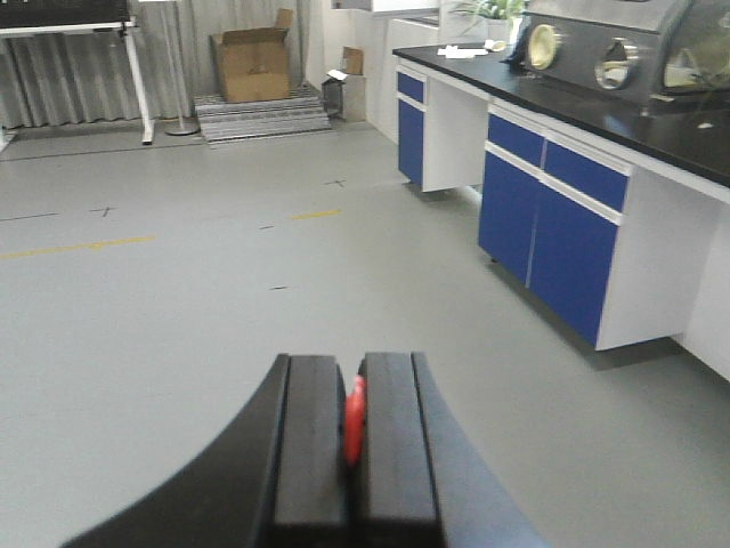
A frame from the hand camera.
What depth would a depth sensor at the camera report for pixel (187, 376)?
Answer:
1.73 m.
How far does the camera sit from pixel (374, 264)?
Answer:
2.36 m.
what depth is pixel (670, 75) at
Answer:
1.53 m.
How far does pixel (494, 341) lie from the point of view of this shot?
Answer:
1.86 m.
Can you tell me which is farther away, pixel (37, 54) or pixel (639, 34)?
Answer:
Pixel (37, 54).
